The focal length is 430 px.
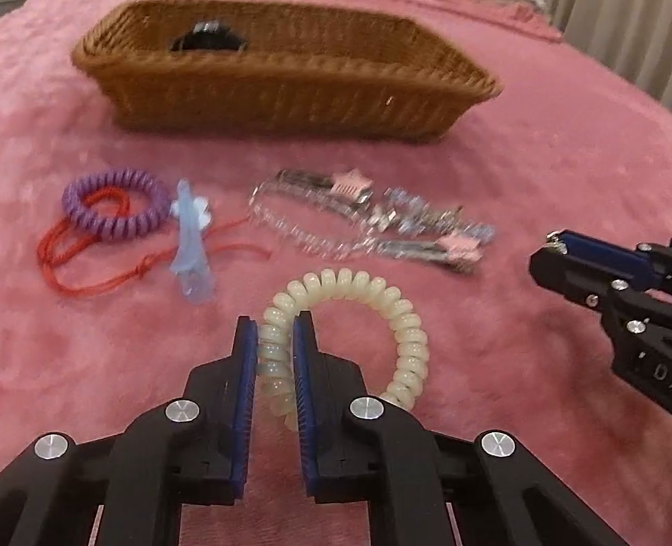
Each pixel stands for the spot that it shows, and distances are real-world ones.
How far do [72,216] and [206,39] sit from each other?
166 mm

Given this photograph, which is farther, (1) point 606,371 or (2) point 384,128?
(2) point 384,128

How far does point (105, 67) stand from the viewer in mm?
187

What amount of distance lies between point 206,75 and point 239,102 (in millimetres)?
32

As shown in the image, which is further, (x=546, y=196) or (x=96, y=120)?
(x=546, y=196)

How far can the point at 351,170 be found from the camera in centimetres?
25.4

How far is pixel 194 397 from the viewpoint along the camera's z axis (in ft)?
0.268

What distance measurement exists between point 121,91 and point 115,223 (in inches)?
3.99

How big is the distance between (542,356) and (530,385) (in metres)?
0.019

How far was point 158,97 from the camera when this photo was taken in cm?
22.1

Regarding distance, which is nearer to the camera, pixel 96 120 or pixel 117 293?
pixel 117 293

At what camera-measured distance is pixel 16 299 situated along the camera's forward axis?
138 millimetres

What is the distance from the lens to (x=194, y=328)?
0.503ft

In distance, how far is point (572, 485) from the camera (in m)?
0.134

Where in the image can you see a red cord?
(71,251)

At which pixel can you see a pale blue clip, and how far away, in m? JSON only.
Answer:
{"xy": [191, 251], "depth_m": 0.169}

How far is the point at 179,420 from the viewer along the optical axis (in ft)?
0.235

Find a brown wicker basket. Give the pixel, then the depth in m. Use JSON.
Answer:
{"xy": [278, 72], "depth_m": 0.212}

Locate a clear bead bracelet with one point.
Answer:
(298, 223)

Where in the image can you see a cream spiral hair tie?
(388,313)

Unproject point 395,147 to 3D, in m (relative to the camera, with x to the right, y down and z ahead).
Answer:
(0.043, -0.087, 0.288)

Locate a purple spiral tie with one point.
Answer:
(116, 199)

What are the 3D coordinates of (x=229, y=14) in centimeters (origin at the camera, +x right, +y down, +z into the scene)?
(-9.2, -23.5, 32.7)
